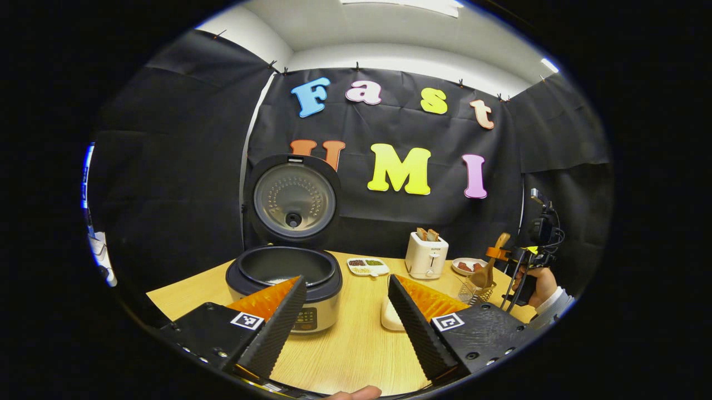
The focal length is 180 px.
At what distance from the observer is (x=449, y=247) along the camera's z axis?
32.64 inches

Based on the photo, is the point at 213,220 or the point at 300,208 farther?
the point at 213,220

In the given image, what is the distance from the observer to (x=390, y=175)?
0.873 metres

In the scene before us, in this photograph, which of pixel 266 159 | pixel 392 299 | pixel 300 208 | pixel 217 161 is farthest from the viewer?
pixel 217 161

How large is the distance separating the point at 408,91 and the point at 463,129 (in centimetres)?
41.7

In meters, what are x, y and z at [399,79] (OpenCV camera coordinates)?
(0.272, -0.866, 0.832)

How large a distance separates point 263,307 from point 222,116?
1040mm

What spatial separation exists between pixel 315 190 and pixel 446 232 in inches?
29.92

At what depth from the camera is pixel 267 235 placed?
39.2cm

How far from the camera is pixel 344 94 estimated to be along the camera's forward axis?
871mm

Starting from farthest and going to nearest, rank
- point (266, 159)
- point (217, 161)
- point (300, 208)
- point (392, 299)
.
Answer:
point (217, 161)
point (300, 208)
point (266, 159)
point (392, 299)

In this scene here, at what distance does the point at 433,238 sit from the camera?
585mm

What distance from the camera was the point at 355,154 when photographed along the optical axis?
88.1 centimetres

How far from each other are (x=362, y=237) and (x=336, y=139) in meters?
0.593

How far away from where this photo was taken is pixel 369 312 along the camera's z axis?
0.358 meters

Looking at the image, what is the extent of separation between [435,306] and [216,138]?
1.051 meters

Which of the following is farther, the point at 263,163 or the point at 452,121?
the point at 452,121

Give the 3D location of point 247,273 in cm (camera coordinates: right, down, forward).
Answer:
(-18.5, 13.9, 23.9)

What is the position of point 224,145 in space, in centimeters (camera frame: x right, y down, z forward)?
(-69.6, -33.9, 71.0)

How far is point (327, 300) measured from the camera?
23.4cm

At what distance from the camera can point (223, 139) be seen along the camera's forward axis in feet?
2.272

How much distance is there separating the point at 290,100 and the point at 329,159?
0.544 metres

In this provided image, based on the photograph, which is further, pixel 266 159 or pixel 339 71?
pixel 339 71
